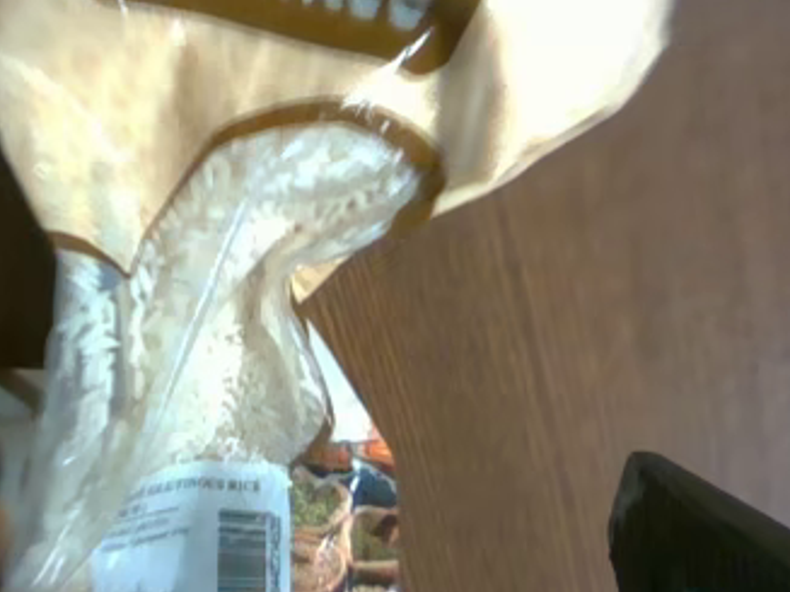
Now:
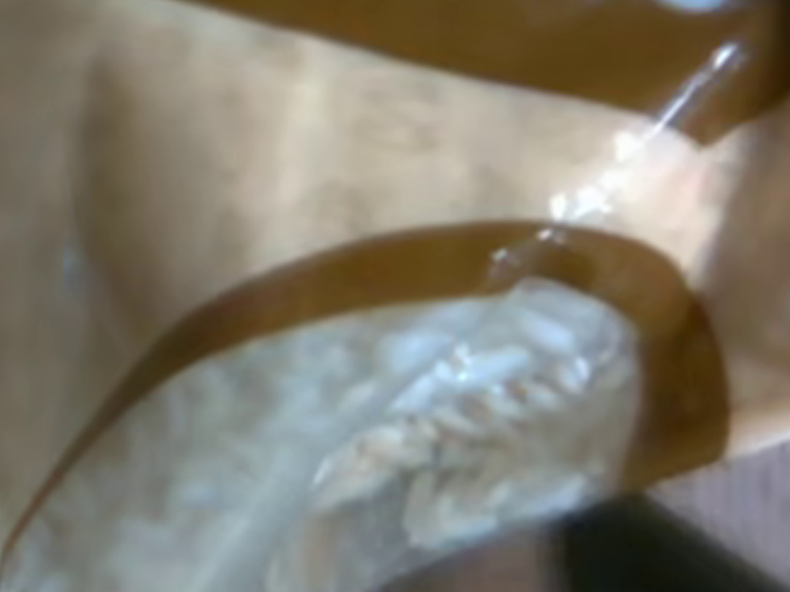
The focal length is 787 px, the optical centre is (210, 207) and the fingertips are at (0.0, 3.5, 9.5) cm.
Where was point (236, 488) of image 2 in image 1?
[232, 213]
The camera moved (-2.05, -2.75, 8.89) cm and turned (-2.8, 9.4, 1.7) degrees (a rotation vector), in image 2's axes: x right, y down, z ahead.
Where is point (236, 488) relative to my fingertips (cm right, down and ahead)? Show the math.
In image 1: (232, 213)
Lens distortion: small
Corrected for the turn = (232, 213) rotated by (2.8, -9.4, -1.7) degrees = (102, 176)
Disparity in y = 176 - 488 = -312 px
Pixels from centre = 176 - 207 = -31 px
Depth = (focal length * move down - pixels from centre * move ahead) / disparity = (787 * (-2.75) - (-31) * 8.89) / (-312) = (-2164.25 - (-275.59)) / (-312) = -1888.66 / (-312) = 6.1 cm
Right of the camera = (x - centre x) * depth / focal length = (236 - 210) * 6.1 / 787 = 0.2 cm
Down from the camera = (y - centre y) * depth / focal length = (488 - 207) * 6.1 / 787 = 2.2 cm
Offset = (right, down, depth) - fingertips = (0.2, 2.2, 6.1) - (0.0, 3.5, 9.5) = (0.2, -1.3, -3.4) cm
Would closing now pinch that exact spot? no
